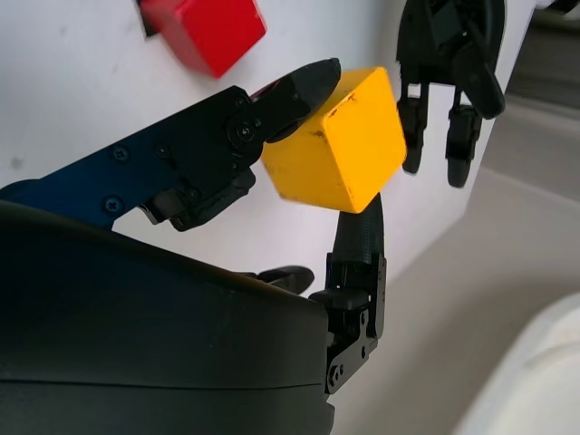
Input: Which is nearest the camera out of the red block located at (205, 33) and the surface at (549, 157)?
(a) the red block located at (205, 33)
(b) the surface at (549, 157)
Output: a
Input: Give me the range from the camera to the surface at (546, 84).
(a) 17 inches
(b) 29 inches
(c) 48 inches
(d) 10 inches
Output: c
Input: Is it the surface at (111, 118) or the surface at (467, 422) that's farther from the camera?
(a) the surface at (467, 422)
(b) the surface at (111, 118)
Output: a
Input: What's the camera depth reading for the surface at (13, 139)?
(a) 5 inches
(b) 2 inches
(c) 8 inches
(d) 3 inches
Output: c
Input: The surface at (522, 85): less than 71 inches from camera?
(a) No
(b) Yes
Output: b
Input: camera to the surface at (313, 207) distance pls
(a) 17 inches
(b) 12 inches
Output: a
